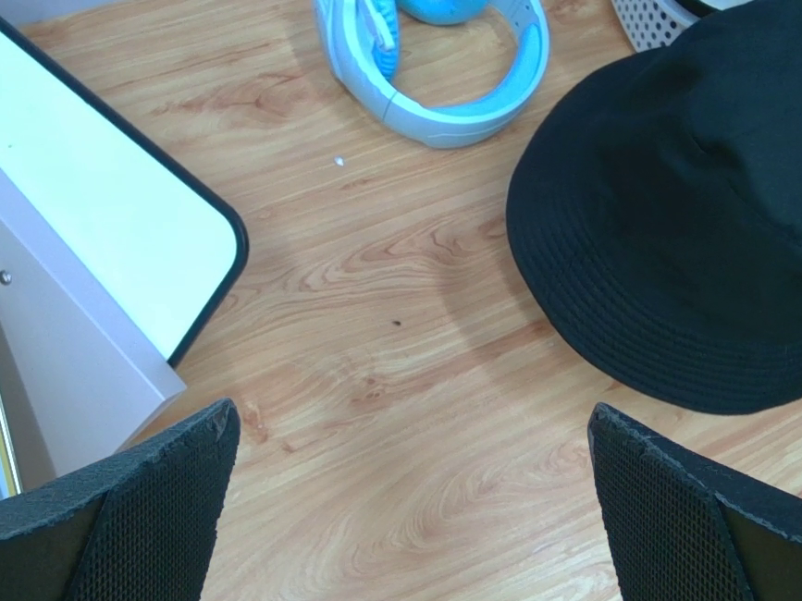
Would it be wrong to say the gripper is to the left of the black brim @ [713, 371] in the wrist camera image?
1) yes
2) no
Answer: 2) no
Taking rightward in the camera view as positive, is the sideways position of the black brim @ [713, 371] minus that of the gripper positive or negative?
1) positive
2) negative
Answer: 1) positive
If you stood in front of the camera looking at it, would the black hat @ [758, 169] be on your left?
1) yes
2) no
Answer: 1) yes
